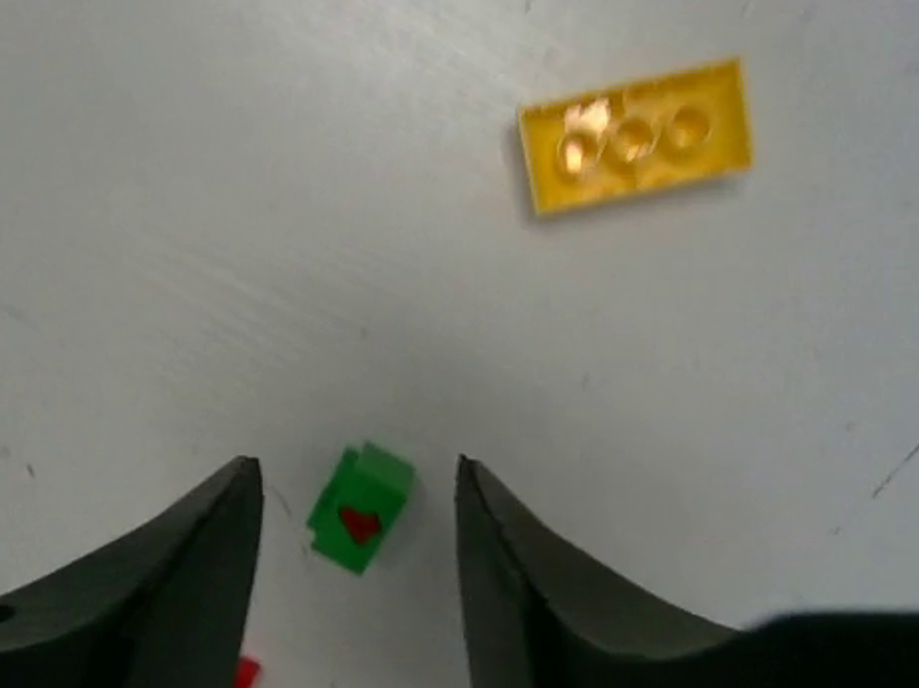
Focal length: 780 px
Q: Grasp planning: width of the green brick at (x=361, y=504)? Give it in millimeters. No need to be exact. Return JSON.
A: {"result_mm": 24}
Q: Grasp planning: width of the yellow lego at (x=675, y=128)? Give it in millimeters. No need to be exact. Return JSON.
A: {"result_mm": 31}
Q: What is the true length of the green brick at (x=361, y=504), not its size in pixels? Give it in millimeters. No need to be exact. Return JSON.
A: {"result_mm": 38}
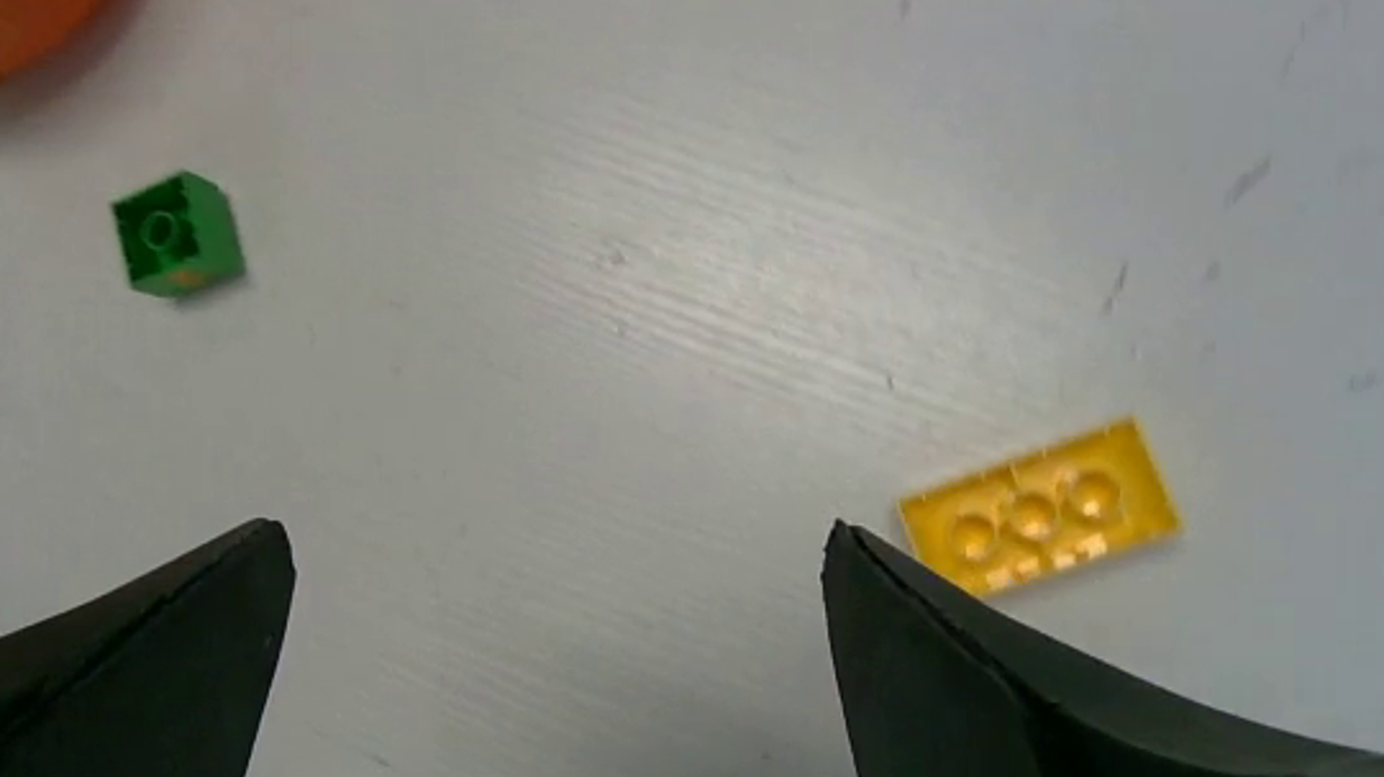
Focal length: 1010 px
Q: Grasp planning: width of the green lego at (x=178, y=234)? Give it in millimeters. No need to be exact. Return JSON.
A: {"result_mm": 38}
